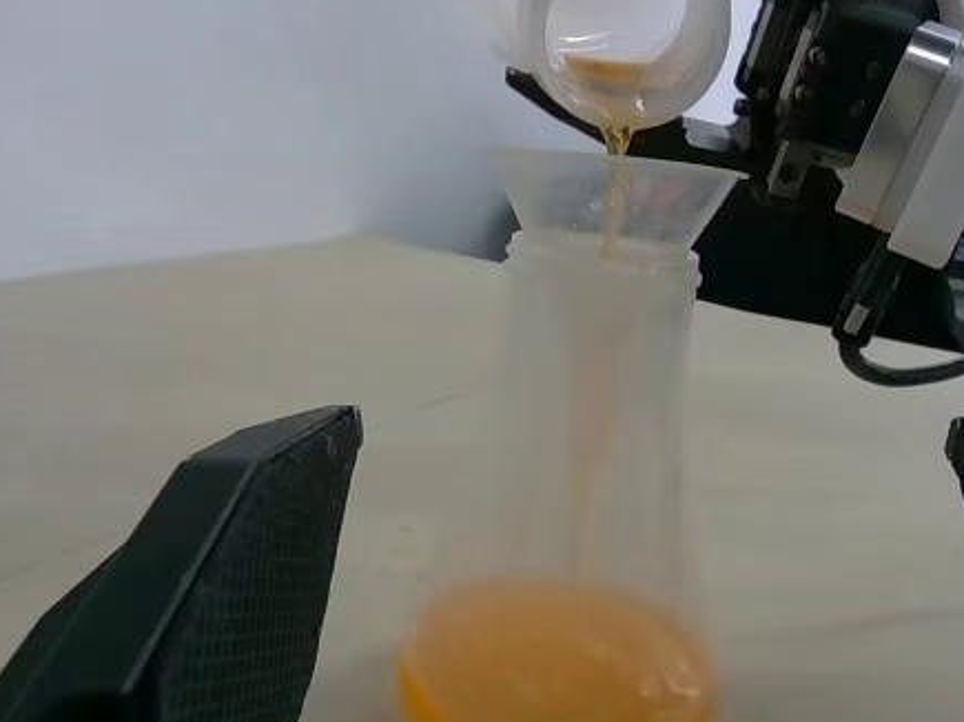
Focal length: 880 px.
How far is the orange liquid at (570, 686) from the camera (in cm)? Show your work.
Actual size ~ 9.0 cm
Edge pixels: (399, 678), (709, 694)
Size in pixels = sqrt((709 - 399)**2 + (694 - 678)**2) = 310 px
Distance = focal length * actual size / size in pixels = 880 * 9.0 / 310 = 25.5 cm
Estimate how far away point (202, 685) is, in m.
0.063
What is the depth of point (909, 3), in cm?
22.4
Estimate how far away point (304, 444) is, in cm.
8.5
